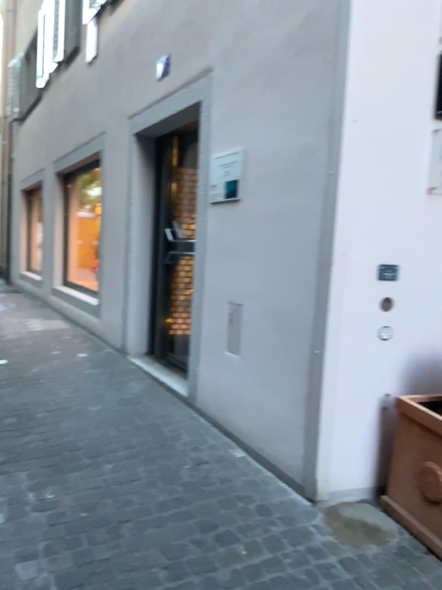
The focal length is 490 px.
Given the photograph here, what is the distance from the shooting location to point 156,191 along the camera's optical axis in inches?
181

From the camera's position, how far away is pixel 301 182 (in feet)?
8.10

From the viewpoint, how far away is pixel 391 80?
2.23 metres

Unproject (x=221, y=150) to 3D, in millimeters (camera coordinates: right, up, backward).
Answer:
(6, 892, -3182)

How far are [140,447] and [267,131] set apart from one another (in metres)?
1.91

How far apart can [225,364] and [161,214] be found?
76.8 inches

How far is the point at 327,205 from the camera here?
230cm

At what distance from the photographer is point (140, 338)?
475cm

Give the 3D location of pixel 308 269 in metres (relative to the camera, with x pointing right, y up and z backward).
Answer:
(0.43, 0.09, -2.42)

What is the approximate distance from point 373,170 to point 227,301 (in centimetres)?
125

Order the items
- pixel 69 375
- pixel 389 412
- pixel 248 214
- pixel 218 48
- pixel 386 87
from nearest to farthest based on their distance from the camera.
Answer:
pixel 386 87
pixel 389 412
pixel 248 214
pixel 218 48
pixel 69 375

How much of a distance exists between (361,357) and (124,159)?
3333 millimetres

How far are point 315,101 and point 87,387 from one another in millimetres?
2634

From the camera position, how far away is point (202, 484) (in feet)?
8.10

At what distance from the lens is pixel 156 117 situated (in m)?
4.16

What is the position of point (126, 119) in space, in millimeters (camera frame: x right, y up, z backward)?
(-898, 1619, -4750)

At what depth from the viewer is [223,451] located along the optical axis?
2816 mm

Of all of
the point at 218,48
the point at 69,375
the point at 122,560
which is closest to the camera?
the point at 122,560

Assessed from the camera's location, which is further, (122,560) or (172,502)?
(172,502)

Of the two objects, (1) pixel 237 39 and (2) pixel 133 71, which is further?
(2) pixel 133 71

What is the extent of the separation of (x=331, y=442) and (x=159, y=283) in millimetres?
2747

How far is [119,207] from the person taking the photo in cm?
490
